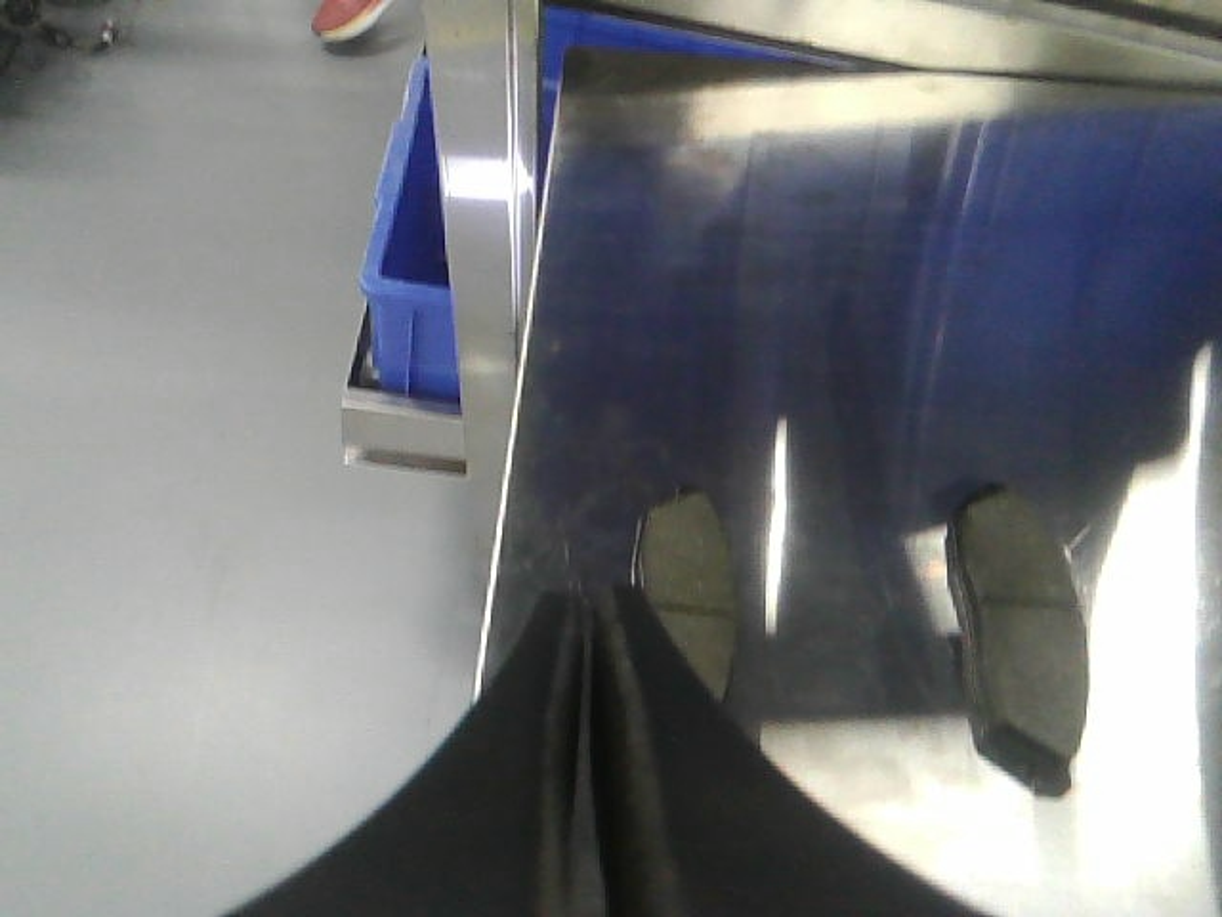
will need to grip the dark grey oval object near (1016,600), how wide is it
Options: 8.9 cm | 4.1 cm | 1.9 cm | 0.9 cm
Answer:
4.1 cm
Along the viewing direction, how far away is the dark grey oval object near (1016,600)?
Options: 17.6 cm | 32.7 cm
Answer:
32.7 cm
